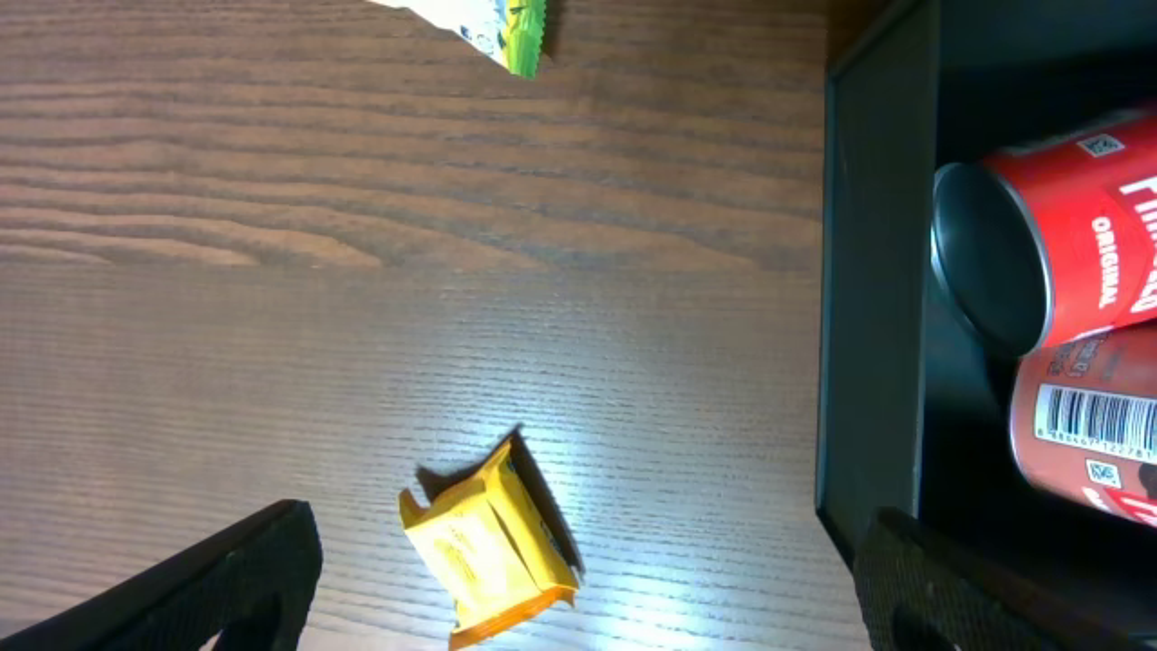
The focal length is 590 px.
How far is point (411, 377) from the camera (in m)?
0.264
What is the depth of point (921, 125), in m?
0.155
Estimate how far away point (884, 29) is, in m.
0.174
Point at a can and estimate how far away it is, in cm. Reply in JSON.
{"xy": [1045, 208], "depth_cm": 16.4}
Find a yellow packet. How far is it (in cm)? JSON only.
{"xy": [483, 541], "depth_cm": 24.2}
